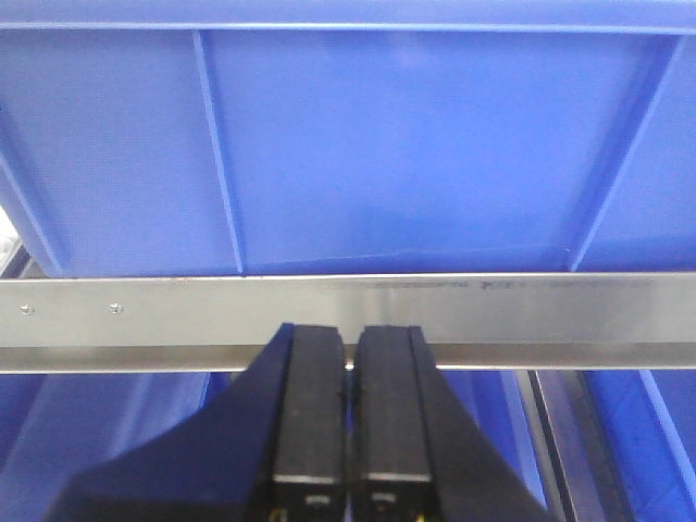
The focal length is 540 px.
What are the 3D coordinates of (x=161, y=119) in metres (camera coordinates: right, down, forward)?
(-0.071, -0.048, 0.219)

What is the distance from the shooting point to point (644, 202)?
270mm

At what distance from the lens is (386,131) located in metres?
0.23

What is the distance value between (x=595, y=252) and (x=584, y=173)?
0.179ft

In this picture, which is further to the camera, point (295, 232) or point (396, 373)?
point (295, 232)

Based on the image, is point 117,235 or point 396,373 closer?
point 396,373

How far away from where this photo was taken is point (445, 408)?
0.09 metres

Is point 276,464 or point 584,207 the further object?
point 584,207

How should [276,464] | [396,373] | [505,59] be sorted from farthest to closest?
[505,59], [396,373], [276,464]

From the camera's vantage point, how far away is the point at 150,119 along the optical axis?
0.22 metres

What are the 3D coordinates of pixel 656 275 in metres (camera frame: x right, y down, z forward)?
(0.170, 0.021, 0.288)

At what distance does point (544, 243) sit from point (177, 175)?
18.6 centimetres

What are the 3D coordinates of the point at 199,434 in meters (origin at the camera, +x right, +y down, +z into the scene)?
(-0.019, 0.028, 0.077)

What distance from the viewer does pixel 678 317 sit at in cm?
31.3

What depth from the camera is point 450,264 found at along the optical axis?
0.950 ft

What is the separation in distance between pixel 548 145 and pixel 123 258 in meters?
0.21

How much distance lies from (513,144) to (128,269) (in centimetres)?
20.1

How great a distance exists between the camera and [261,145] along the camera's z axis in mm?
231

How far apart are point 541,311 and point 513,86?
14.6 centimetres

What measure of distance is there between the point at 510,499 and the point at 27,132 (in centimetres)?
22.7

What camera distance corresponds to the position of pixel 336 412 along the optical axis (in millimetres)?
89

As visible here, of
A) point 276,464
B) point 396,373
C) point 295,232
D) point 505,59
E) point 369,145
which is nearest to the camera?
point 276,464

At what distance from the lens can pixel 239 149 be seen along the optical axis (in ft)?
0.76
